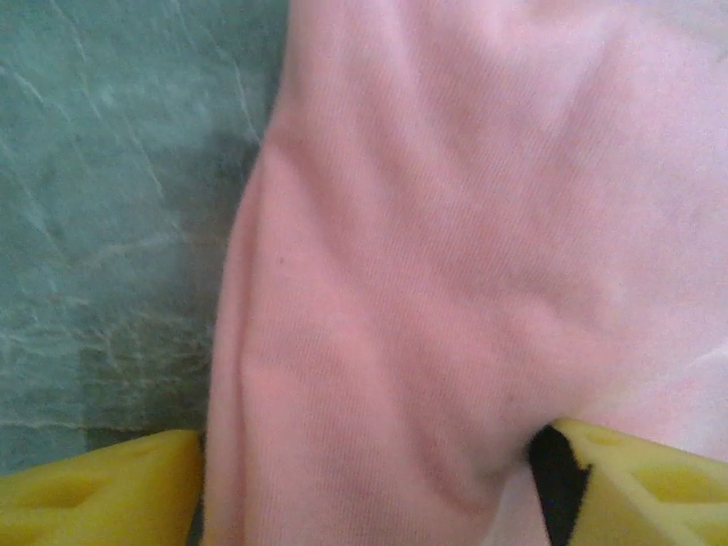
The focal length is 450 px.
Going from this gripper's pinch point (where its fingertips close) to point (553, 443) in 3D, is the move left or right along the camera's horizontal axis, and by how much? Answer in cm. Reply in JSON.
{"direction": "right", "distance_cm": 3.5}

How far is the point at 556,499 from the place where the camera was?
0.081 metres

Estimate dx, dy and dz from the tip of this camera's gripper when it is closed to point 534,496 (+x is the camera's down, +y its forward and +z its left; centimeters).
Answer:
(1.4, 0.4, -3.8)

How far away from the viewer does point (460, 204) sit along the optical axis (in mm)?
79

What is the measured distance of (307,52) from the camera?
76 mm

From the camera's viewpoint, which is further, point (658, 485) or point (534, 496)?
point (534, 496)

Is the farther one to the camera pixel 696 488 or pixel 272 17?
pixel 272 17

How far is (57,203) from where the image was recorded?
0.085 m

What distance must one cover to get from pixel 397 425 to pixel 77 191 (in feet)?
0.246

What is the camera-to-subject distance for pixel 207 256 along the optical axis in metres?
0.093

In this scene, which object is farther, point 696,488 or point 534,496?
point 534,496

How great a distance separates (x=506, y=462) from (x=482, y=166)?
2.28 inches

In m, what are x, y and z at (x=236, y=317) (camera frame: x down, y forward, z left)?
(0.008, 0.081, 0.022)

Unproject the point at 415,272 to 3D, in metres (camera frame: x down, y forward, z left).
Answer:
(0.000, 0.080, -0.010)

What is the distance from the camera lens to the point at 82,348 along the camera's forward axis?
9.1 centimetres

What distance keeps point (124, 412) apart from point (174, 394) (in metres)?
0.011

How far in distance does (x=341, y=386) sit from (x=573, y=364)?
0.044m

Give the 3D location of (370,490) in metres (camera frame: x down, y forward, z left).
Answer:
(0.039, 0.081, -0.002)

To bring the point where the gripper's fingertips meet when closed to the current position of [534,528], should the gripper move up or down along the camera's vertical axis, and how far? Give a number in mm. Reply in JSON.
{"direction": "down", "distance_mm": 23}

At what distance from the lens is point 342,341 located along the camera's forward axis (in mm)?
80

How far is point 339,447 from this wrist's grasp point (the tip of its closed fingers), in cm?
1.6

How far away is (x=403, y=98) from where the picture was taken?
7.6cm

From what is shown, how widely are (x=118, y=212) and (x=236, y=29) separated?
0.043 m

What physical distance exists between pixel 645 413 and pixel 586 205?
0.053 meters

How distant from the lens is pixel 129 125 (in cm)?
8.5
